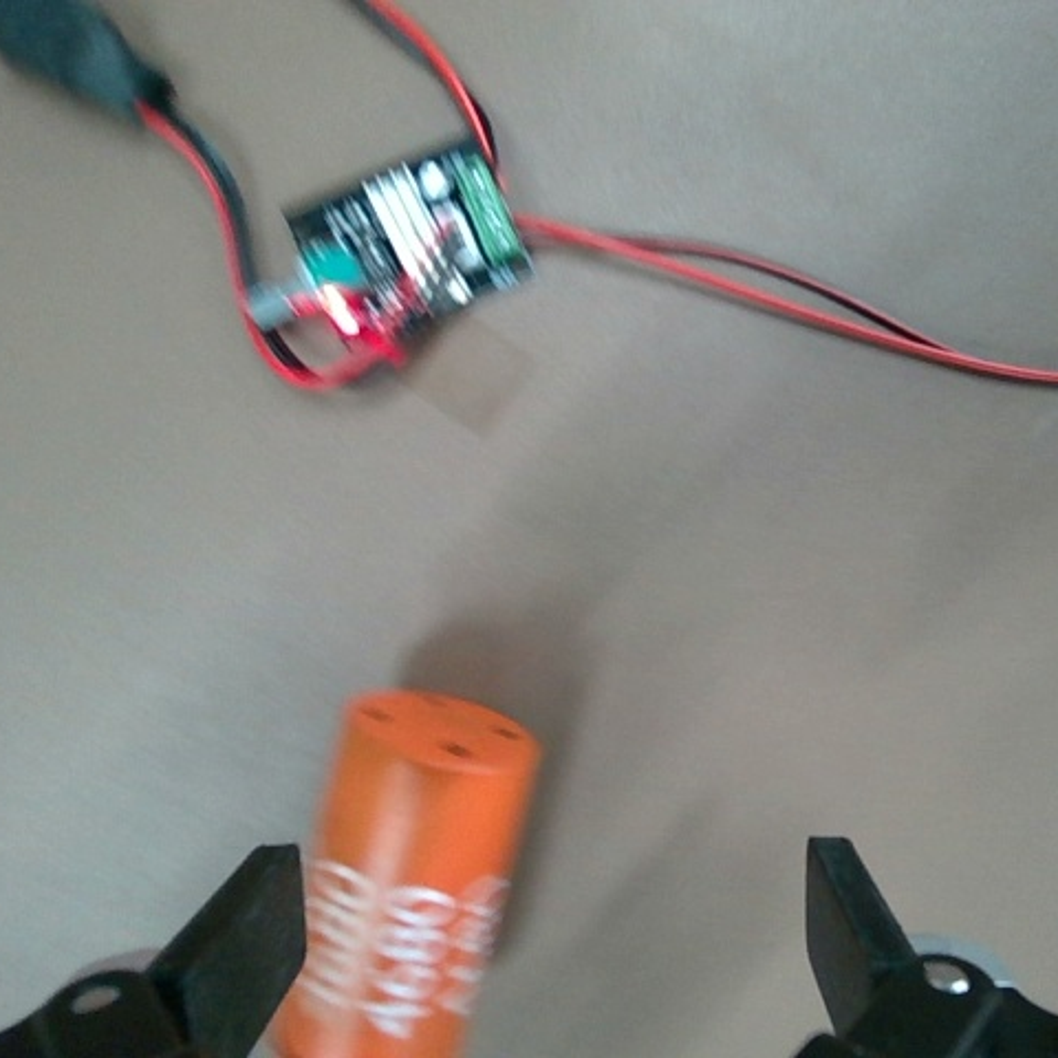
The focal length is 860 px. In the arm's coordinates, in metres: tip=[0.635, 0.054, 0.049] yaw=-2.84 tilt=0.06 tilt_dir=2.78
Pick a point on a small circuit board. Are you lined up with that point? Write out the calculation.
Small circuit board: at (404, 247)
Spot straight below the gripper: (562, 748)
Error right in the picture ≈ -0.033 m
Error up in the picture ≈ 0.126 m
Picture right, in the arm's axes = (cos(yaw), sin(yaw)) = (cos(-2.84), sin(-2.84)) = (-0.955, -0.297)
Picture up, in the arm's axes = (-sin(yaw), cos(yaw)) = (0.297, -0.955)
Move = error right · picture right + error up · picture up = -0.033 · (-0.955, -0.297) + 0.126 · (0.297, -0.955) = (0.069, -0.111) m
Goal = tip + move = (0.635, 0.054) + (0.069, -0.111) = (0.704, -0.057) m
Length of the move = √(0.069² + (-0.111)²) = 0.131 m
Lined up (within 0.02 m)? 0.131 ≥ 0.02, so no
